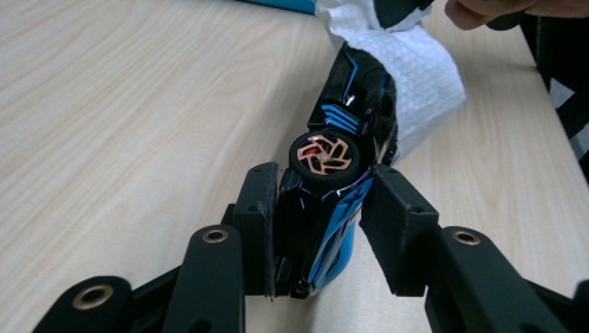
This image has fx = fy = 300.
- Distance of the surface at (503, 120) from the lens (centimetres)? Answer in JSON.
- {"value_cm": 22.6}
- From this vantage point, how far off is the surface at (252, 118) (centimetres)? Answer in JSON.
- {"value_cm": 19.1}
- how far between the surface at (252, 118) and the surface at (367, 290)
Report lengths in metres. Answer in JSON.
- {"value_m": 0.119}
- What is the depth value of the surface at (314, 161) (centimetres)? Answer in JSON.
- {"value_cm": 8.6}
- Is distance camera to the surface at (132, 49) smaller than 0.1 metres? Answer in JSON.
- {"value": false}
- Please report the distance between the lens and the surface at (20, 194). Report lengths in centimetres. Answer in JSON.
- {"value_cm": 14.1}
